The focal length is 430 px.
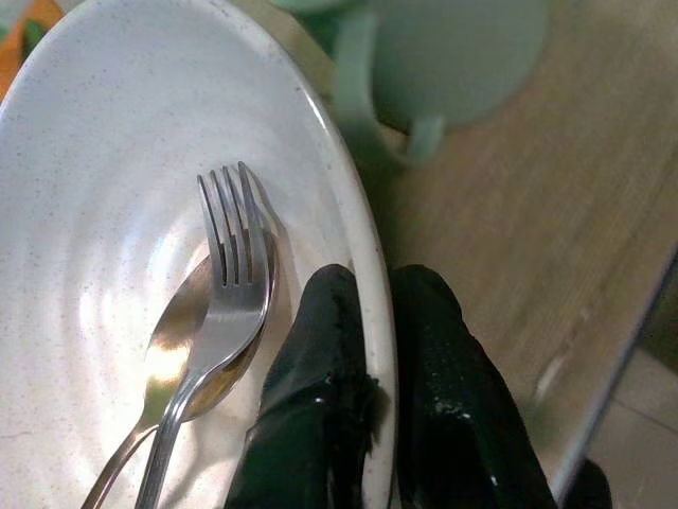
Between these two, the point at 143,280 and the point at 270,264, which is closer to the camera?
the point at 270,264

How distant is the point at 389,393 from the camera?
2.49 inches

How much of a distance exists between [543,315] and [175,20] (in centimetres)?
12.7

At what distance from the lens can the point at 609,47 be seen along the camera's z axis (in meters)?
0.14

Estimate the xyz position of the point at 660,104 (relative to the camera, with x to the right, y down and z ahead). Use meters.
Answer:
(0.095, -0.043, 0.126)

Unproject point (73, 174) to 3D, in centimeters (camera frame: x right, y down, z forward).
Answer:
(-9.1, -2.6, 14.7)

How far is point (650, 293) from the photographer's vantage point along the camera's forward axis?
0.12 metres

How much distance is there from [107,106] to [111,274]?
0.06 m

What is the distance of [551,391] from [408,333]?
0.246ft

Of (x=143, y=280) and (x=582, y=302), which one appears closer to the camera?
(x=582, y=302)

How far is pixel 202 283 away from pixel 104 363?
5.6cm

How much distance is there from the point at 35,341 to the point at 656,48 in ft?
0.75

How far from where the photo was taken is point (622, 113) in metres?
0.13

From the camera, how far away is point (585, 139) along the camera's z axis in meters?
0.13

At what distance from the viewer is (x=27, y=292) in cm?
15.3

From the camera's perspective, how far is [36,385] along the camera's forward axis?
0.501 ft

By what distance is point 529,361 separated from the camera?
0.12 metres

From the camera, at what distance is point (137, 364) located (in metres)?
0.16

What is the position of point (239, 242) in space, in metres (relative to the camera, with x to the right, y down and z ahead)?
(-0.031, -0.002, 0.133)

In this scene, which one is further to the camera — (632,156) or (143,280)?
(143,280)

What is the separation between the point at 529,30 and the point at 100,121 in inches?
5.42
